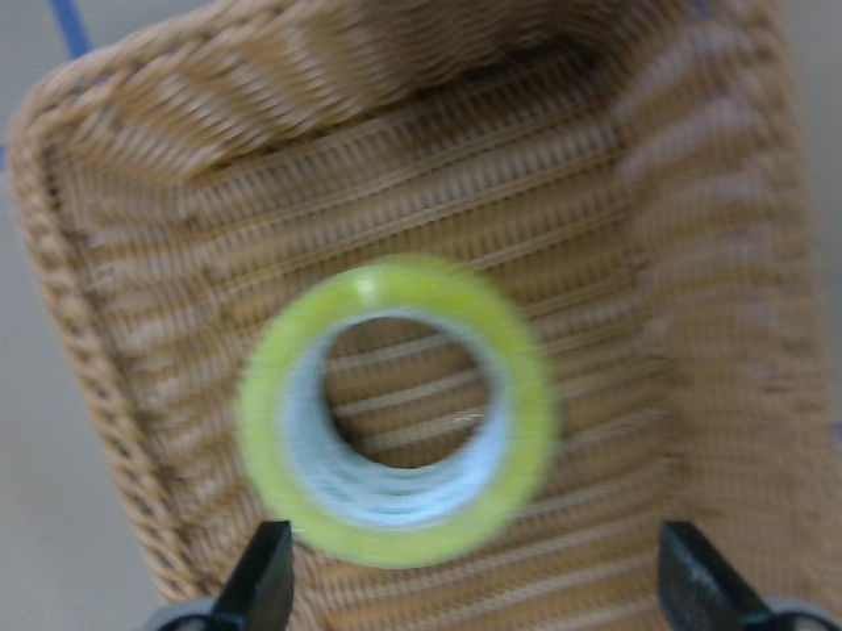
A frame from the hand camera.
the tape at pixel (372, 513) forward offset from the jaw tips along the tool axis (cm):
8.2
the tape at pixel (372, 513) side relative to gripper (left/right):
left
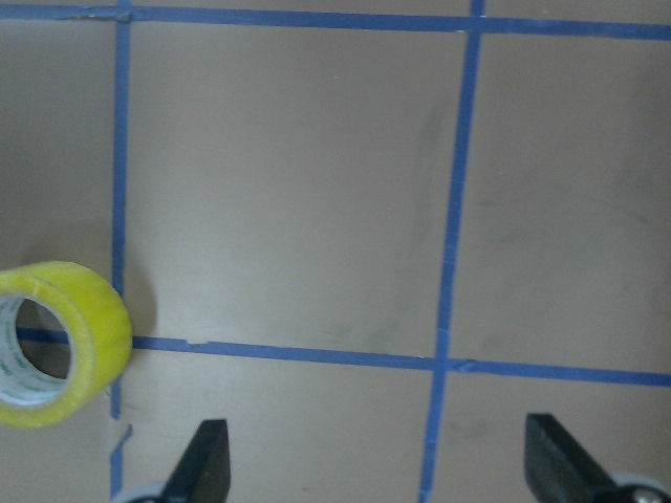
the tape at pixel (36, 398) forward offset from the jaw tips along the tool axis (cm):
18.4
the tape at pixel (36, 398) side relative to gripper (left/right):
left
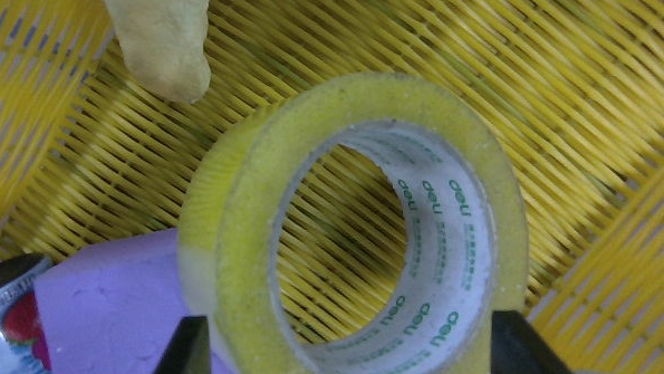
the tape at pixel (420, 355) forward offset from the jaw tips along the tool axis (cm):
1.2
the tape at pixel (420, 355) side relative to gripper (left/right):
right
